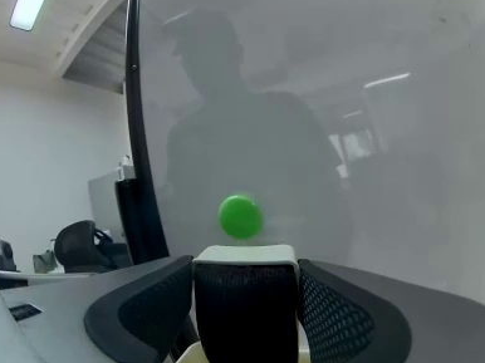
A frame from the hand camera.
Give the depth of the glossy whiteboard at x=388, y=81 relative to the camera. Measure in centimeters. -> About 11 centimeters from the camera.
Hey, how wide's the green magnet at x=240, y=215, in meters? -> About 0.03 meters across.
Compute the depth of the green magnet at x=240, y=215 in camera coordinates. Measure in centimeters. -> 13 centimeters.
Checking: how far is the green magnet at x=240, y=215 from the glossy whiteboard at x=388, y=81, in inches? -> That's roughly 6 inches.
